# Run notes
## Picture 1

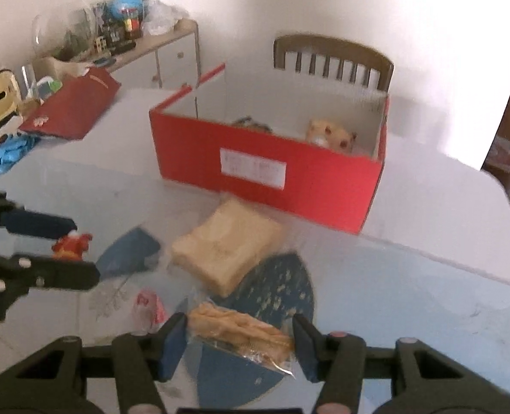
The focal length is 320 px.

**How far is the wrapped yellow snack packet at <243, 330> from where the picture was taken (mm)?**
125

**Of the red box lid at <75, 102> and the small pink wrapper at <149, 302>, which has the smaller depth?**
small pink wrapper

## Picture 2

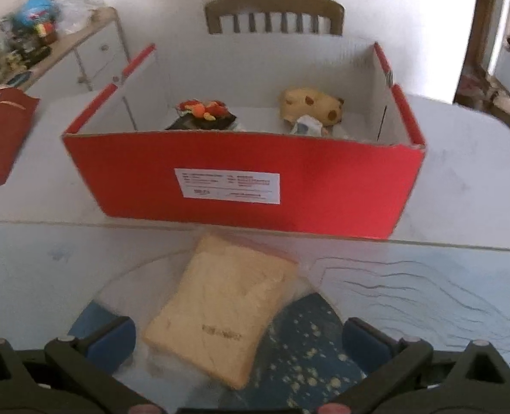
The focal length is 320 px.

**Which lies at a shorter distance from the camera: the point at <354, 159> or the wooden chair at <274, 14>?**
point at <354, 159>

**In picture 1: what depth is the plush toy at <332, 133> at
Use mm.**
463

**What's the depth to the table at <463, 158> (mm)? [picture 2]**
342

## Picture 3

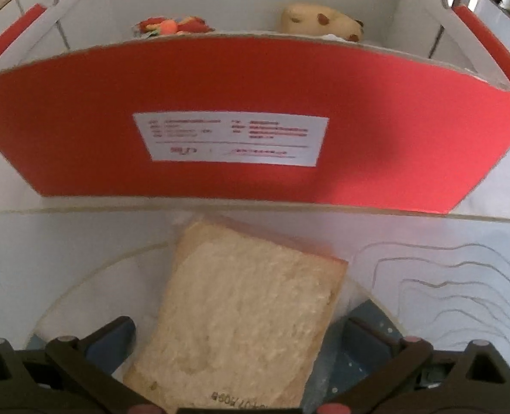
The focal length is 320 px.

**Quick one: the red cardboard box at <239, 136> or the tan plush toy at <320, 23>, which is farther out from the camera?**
tan plush toy

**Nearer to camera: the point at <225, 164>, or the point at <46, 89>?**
point at <46, 89>

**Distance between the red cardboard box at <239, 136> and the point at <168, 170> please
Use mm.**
47

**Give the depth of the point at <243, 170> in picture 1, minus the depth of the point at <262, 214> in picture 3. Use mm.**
193

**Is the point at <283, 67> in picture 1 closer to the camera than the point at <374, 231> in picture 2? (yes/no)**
No.

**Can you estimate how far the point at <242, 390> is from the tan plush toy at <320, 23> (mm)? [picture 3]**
255

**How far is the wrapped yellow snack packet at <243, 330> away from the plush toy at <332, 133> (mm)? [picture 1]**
394

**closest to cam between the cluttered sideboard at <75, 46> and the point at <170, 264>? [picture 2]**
point at <170, 264>

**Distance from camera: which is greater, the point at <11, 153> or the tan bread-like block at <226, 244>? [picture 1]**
point at <11, 153>

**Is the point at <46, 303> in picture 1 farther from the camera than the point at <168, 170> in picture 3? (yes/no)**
Yes.

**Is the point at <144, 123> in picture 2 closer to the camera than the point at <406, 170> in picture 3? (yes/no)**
No.

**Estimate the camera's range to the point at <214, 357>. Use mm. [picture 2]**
187

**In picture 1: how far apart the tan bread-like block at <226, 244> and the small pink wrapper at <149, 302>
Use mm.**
97

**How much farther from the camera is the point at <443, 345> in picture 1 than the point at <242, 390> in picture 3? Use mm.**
150

